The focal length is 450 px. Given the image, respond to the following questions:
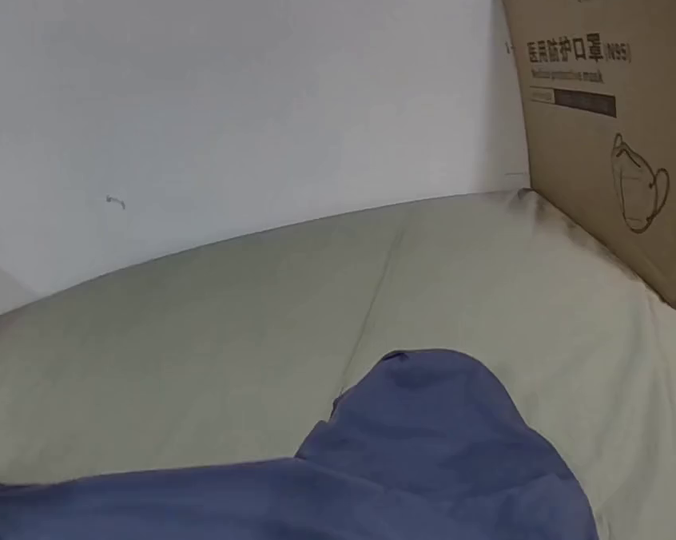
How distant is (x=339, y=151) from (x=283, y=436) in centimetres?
72.4

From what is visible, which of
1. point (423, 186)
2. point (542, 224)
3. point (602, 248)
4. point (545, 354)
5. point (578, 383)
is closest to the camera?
point (578, 383)

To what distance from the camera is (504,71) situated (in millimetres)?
892

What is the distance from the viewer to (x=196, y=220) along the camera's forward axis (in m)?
1.020

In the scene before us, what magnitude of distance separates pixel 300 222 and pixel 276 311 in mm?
461

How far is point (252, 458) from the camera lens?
33.9 centimetres

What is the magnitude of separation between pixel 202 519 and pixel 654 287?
0.570 meters

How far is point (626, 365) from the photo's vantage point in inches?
14.55

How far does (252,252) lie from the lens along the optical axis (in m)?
0.870

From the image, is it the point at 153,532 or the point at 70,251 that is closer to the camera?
the point at 153,532

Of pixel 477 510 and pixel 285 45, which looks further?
pixel 285 45

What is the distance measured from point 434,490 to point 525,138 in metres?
0.877

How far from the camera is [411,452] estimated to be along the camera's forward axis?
11.70 inches

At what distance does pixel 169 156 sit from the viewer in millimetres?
964

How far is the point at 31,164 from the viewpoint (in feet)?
3.132

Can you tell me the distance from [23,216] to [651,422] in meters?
1.294

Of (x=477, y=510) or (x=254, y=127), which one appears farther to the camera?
(x=254, y=127)

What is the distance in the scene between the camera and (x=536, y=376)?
37.6 centimetres

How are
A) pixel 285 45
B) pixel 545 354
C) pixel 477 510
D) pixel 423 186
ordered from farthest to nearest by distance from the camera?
pixel 423 186 → pixel 285 45 → pixel 545 354 → pixel 477 510

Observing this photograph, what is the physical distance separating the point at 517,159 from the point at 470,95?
0.169 metres

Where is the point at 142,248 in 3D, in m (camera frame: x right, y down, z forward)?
(-0.466, -0.071, 1.046)

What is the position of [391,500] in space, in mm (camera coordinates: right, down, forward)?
(37, 142, 260)

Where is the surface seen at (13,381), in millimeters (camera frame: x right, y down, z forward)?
(-529, 152, 598)
